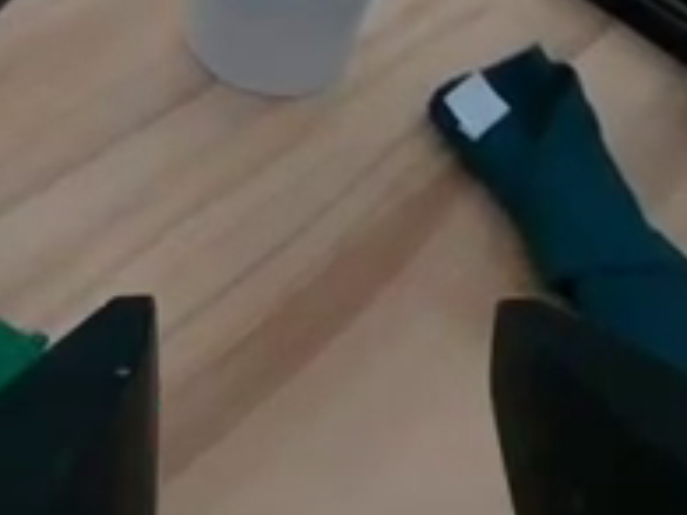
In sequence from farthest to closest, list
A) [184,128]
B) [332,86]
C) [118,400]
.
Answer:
[332,86] → [184,128] → [118,400]

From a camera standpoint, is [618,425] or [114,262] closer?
[618,425]

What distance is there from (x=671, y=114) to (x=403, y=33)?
16.7 centimetres

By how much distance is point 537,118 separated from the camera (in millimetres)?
612

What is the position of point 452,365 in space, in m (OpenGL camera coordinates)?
(0.049, -0.049, -0.540)

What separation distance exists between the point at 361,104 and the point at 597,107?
0.487 feet

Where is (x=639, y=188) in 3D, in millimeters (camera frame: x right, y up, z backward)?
(162, 39, -649)

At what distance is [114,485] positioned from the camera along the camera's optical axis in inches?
3.25

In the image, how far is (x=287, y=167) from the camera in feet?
1.92

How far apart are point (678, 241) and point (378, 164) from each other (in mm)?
167

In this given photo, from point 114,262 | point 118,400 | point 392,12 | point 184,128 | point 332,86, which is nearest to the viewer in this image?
point 118,400

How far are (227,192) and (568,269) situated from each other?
0.17 meters

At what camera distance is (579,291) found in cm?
56.9

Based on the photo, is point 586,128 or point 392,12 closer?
point 586,128

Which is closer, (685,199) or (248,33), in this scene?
(248,33)

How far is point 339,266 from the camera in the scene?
21.87 inches

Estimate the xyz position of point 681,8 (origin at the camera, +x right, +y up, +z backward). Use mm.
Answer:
(213, 159, -739)

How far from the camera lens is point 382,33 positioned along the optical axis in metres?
0.67

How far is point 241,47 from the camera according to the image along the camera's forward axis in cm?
59.0

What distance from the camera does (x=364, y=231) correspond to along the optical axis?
57.4cm

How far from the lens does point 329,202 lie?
58.0 centimetres

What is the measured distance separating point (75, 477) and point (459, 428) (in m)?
0.46
